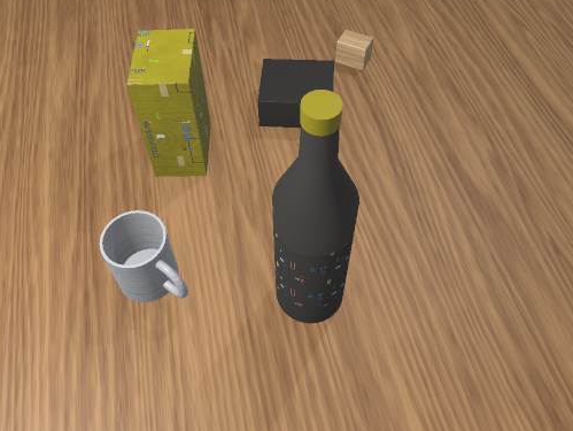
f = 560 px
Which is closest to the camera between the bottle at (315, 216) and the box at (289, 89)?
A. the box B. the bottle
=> B
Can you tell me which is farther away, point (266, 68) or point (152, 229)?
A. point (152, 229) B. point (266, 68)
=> B
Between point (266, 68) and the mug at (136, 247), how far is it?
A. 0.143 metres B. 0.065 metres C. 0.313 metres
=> C
